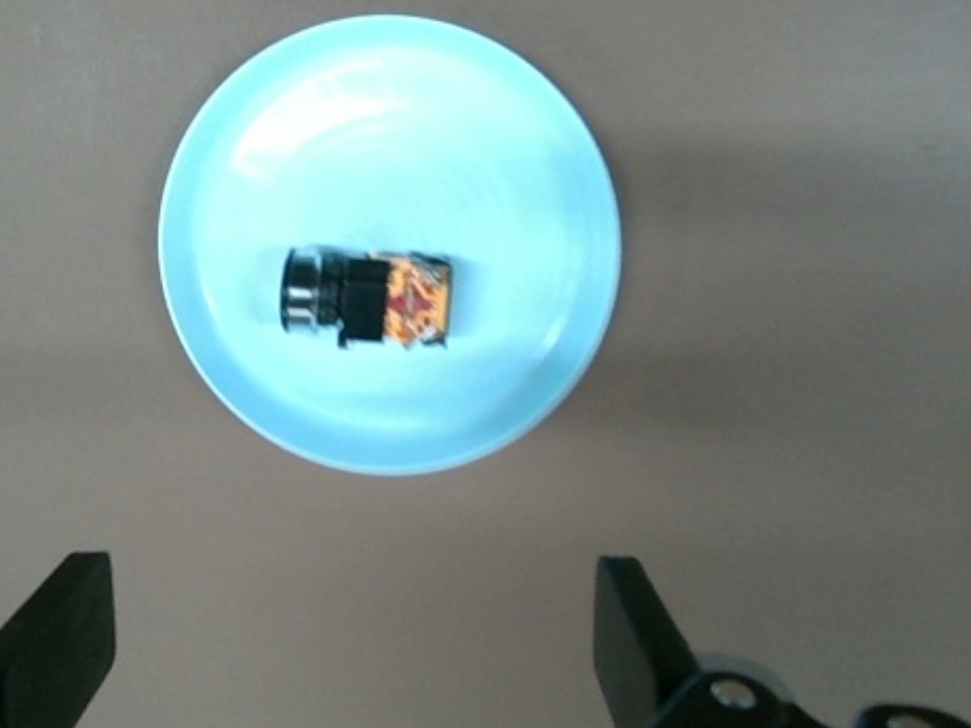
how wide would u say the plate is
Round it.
The plate: about 0.19 m.
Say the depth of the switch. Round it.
I'd estimate 0.32 m.
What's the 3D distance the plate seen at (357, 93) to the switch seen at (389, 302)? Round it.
About 0.09 m, straight-line.
